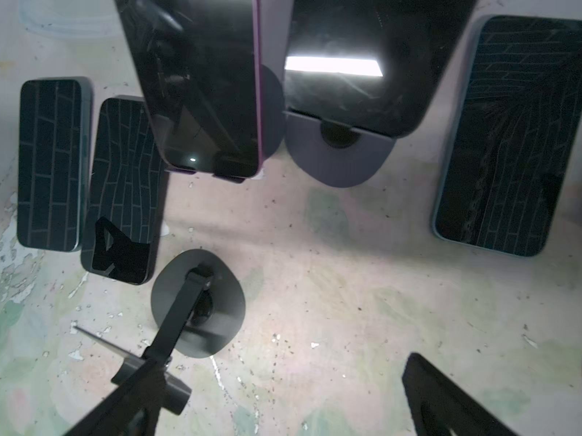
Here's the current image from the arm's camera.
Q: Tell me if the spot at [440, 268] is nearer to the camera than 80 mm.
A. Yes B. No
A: B
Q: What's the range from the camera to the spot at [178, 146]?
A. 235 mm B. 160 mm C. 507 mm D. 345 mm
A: B
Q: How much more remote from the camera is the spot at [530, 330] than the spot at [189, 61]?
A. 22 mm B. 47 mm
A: B
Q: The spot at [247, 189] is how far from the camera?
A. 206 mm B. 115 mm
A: A
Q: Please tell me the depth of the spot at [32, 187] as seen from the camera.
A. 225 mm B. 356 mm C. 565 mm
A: A
